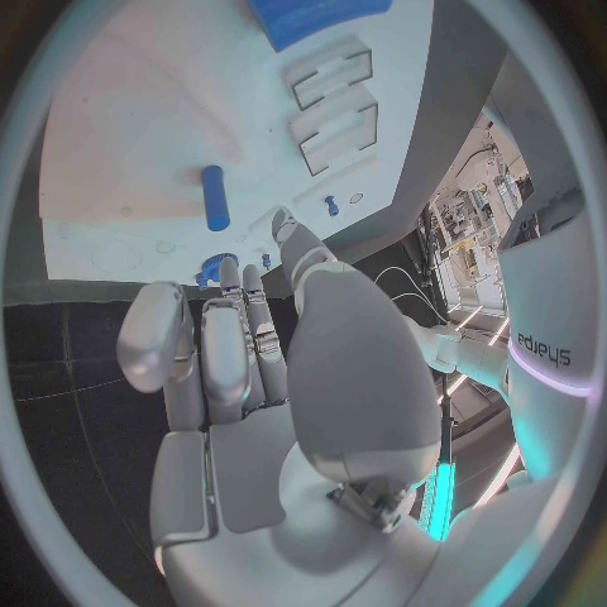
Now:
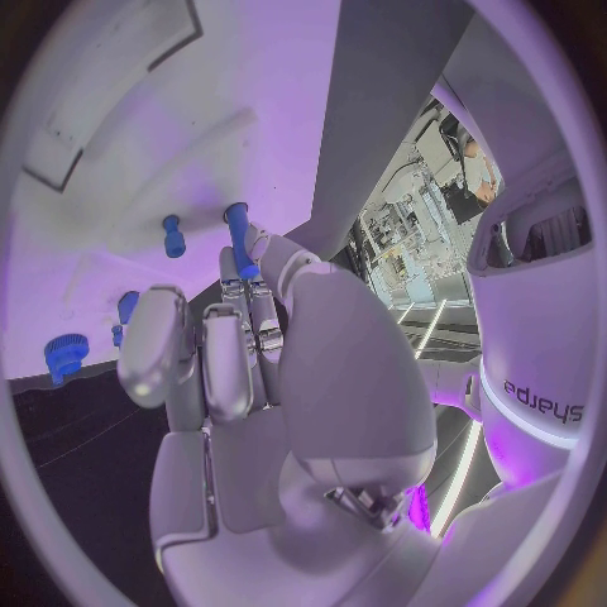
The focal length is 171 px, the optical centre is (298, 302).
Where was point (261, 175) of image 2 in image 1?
[372, 180]
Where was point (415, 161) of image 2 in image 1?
[489, 147]
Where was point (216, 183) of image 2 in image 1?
[353, 183]
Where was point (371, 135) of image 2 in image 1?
[433, 155]
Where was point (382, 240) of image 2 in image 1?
[455, 230]
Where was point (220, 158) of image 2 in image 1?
[359, 173]
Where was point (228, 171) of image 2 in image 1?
[359, 178]
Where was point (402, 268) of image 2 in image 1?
[473, 264]
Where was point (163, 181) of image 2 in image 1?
[334, 179]
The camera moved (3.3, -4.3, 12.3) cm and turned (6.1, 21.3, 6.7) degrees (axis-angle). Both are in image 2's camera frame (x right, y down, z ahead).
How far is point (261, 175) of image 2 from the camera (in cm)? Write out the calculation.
Same point in image 1: (372, 180)
Lens distortion: too large to triangulate
Depth by eye ≈ 11.2 cm
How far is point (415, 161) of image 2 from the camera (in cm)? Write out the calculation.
Same point in image 1: (489, 147)
Lens distortion: too large to triangulate
Depth by eye ≈ 171.5 cm
